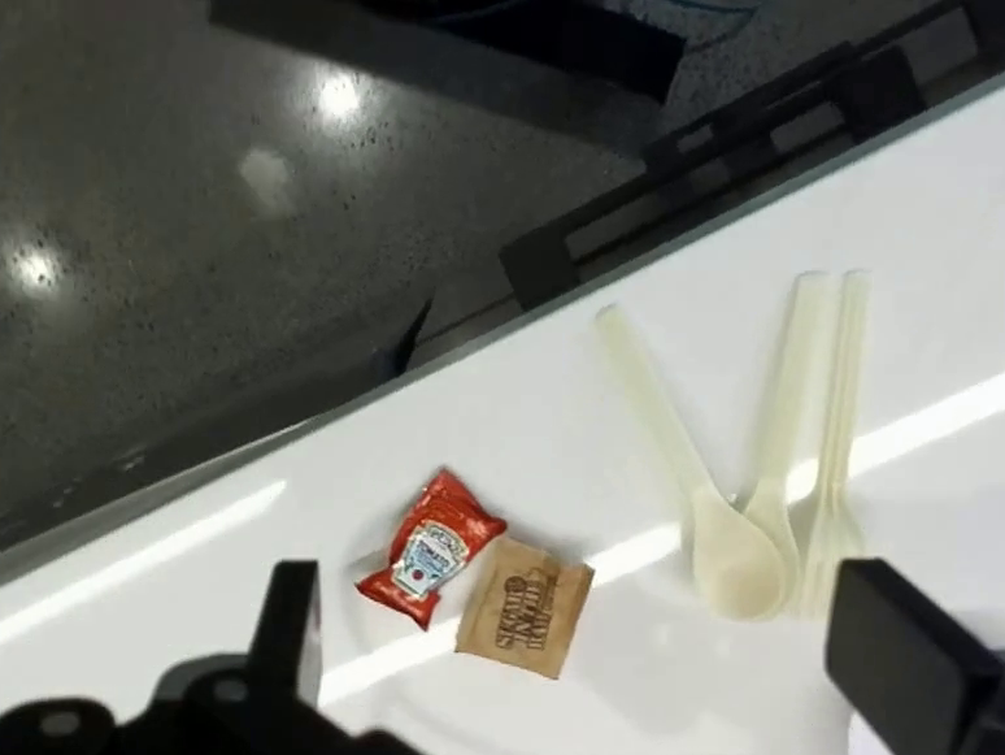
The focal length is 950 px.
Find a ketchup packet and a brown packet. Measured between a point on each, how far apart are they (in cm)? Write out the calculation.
Ketchup packet: pixel (434, 552), depth ≈ 41.5 cm
Brown packet: pixel (527, 610), depth ≈ 42.0 cm
Offset across the image ≈ 4.9 cm
Depth offset = 42.0 - 41.5 = 0.5 cm
Total distance = sqrt(offset across the image^2 + depth offset^2) = sqrt(4.9^2 + 0.5^2) = 4.9 cm
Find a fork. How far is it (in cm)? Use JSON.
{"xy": [834, 519], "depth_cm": 40.0}
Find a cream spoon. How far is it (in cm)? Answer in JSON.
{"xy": [742, 565], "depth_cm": 40.6}
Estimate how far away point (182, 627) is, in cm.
43.8
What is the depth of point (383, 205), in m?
1.210
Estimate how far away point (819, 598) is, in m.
0.408
